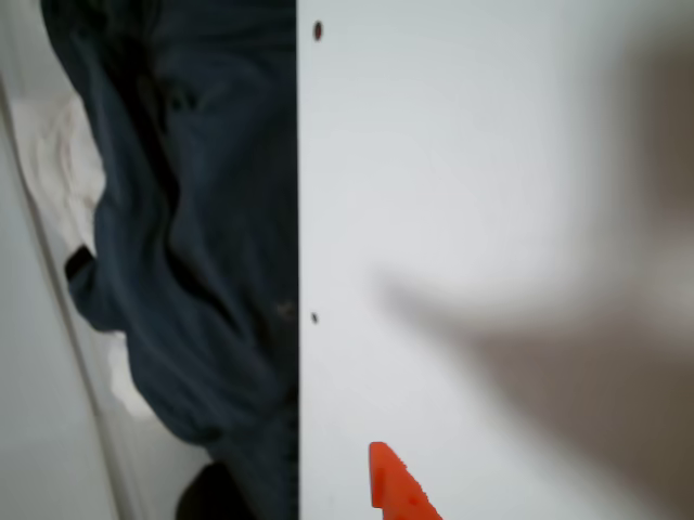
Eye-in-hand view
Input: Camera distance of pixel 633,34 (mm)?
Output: 82 millimetres
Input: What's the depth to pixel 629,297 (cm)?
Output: 9.5 centimetres
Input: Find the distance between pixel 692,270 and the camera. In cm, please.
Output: 8.3 centimetres
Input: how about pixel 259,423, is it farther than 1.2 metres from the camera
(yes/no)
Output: no
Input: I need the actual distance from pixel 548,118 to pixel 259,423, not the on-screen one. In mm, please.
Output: 537 millimetres
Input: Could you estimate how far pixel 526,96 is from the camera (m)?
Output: 0.105 metres
